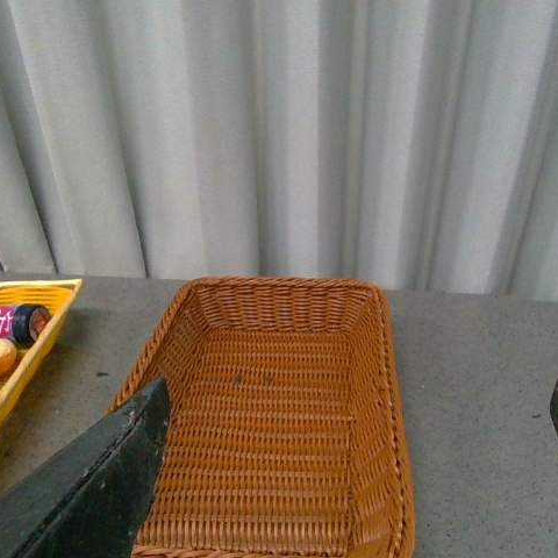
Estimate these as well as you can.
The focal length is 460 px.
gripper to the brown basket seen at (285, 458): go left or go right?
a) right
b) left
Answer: b
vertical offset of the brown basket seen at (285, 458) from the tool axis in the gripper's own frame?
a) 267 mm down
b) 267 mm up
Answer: a
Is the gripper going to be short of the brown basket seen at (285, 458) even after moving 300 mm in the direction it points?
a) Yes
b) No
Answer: b
